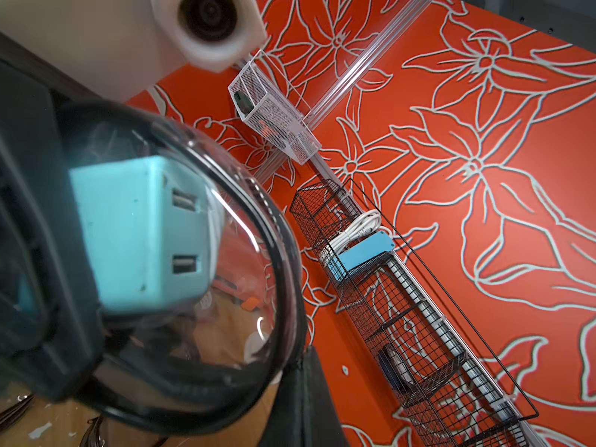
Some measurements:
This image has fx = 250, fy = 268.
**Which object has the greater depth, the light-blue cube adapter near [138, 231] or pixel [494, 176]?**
pixel [494, 176]

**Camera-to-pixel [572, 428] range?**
415 millimeters

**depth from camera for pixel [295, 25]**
619 millimeters

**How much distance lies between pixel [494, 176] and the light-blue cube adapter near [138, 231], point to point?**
673 millimeters

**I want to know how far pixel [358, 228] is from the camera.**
588 millimeters

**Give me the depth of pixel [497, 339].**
487 millimeters

